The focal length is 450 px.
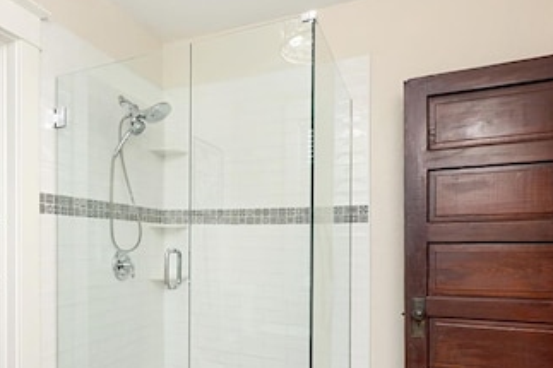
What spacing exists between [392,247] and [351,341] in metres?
0.56

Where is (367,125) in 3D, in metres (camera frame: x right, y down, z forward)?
(0.46, -0.29, 2.71)

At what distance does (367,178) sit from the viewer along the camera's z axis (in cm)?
267

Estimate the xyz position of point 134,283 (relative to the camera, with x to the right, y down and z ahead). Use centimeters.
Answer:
(-81, 56, 240)

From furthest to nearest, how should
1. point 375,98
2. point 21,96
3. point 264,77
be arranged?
point 375,98 > point 264,77 > point 21,96

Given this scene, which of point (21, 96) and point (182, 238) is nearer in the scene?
point (21, 96)

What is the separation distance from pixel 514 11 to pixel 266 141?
134 centimetres

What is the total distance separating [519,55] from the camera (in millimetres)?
2606

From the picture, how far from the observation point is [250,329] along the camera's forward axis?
2280mm

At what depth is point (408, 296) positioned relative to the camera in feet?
7.64

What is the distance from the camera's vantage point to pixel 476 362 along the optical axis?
87.7 inches

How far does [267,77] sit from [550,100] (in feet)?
3.96

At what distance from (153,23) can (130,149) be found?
945 mm

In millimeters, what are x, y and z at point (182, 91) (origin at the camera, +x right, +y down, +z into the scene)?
(-560, -523, 2633)

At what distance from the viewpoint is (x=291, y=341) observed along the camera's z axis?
6.83 ft

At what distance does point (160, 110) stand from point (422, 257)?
158 cm

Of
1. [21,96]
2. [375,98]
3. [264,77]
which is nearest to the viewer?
[21,96]

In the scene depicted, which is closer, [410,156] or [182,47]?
[410,156]

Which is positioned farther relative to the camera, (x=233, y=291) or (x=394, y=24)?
(x=394, y=24)

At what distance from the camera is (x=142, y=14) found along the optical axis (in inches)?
111

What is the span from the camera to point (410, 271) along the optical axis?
7.71ft

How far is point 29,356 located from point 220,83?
1.63 meters

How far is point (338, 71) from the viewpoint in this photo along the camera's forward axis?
108 inches
